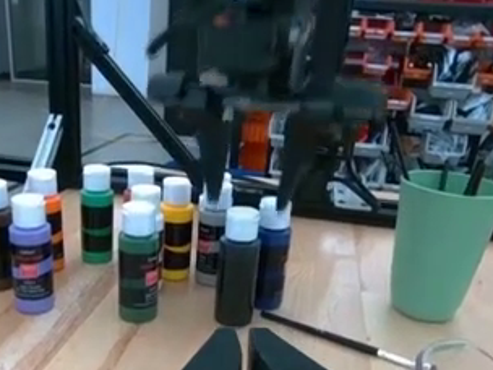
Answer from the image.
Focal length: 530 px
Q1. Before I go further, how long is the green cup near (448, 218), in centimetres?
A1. Best guess, 13.7 cm.

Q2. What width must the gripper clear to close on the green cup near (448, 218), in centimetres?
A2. I'd say 7.2 cm.

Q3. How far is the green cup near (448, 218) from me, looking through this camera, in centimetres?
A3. Roughly 42.5 cm from the viewpoint.

